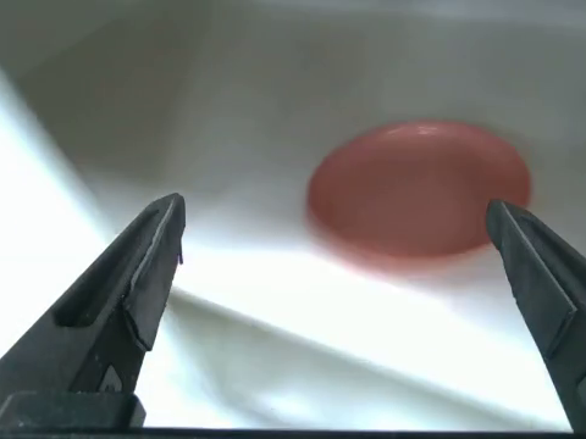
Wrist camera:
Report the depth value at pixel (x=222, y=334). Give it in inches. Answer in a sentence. The range from the camera to pixel (x=222, y=334) is 10.9 in.
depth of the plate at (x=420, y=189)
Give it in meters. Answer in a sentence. The range from the camera to the plate at (x=420, y=189) is 0.327 m.
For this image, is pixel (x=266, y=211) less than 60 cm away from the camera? Yes.
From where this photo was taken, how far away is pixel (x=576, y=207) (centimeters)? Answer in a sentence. The z-distance from the camera to pixel (x=576, y=207) is 32.1 cm.
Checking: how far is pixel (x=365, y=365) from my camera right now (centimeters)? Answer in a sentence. The distance from the camera to pixel (x=365, y=365) is 24.8 cm.
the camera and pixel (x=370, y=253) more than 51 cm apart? No.
